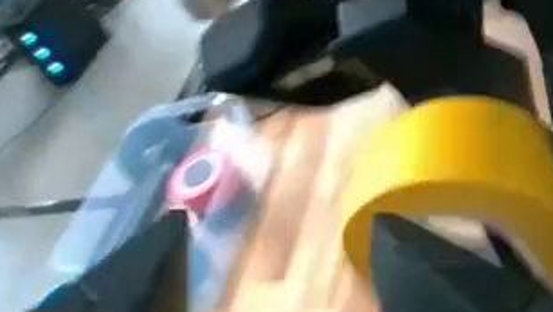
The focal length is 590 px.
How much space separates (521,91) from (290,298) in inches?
12.60

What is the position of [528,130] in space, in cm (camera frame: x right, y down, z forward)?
(5.4, -0.6, 13.1)

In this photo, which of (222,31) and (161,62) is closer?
(222,31)

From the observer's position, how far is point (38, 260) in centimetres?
239.8

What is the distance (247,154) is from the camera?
21.53 inches

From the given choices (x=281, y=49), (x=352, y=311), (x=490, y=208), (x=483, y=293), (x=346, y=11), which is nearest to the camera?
(x=483, y=293)

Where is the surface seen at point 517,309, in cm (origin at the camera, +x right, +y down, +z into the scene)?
(2.8, 1.8, 7.1)

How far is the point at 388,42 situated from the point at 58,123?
11.380 ft

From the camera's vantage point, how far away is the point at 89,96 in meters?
3.403

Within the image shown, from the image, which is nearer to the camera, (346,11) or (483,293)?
(483,293)

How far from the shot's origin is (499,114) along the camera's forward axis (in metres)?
0.132

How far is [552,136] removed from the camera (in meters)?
0.134

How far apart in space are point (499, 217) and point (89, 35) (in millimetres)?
3896

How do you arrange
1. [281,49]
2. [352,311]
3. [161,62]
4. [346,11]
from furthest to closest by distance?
[161,62], [352,311], [281,49], [346,11]

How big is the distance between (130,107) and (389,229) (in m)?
3.025

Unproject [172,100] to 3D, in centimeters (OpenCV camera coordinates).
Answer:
(-51.5, -27.4, 282.6)

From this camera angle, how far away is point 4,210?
9.535ft

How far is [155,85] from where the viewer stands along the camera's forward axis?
3033 mm

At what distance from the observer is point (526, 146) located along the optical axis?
127mm

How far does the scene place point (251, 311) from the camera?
0.460 metres

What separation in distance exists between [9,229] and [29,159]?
0.604 meters

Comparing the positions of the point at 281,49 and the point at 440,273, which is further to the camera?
the point at 281,49

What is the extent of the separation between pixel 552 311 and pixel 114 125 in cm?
301.3
